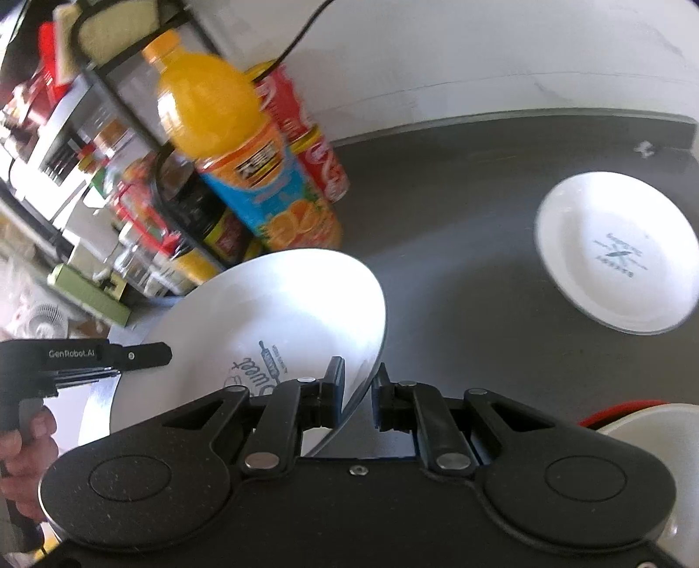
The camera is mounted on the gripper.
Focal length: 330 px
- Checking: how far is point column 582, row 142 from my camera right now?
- Somewhere near 12.2 in.
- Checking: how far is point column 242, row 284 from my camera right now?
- Somewhere near 8.7 in.
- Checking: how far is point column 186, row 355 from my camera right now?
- Somewhere near 8.0 in.
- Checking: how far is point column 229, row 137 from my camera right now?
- Somewhere near 9.0 in.
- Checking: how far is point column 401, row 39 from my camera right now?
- Somewhere near 11.0 in.
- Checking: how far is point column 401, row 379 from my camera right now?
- Somewhere near 10.6 in.
